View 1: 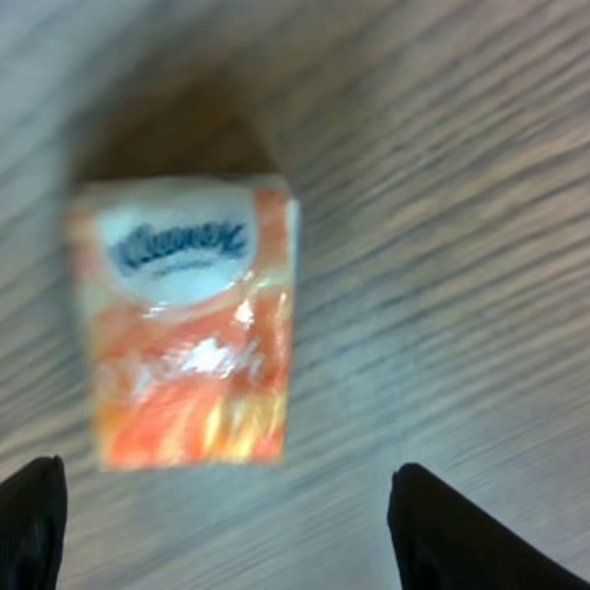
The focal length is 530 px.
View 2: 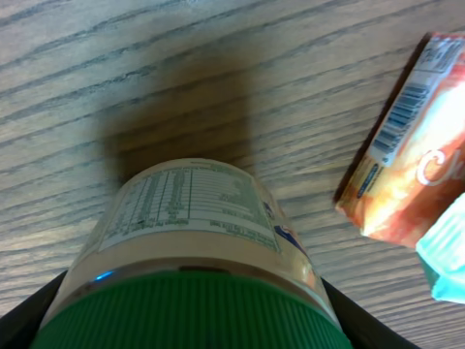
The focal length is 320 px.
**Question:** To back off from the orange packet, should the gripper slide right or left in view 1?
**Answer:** right

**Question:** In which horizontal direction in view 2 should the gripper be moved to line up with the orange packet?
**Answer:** right

